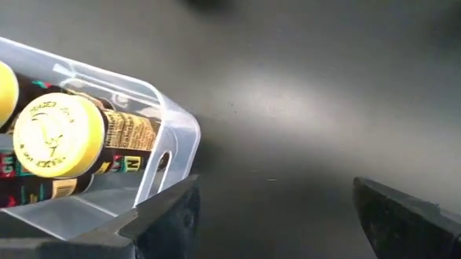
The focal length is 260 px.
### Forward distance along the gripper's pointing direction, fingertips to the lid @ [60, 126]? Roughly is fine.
Still 4 cm.

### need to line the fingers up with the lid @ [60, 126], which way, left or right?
The lid @ [60, 126]? left.

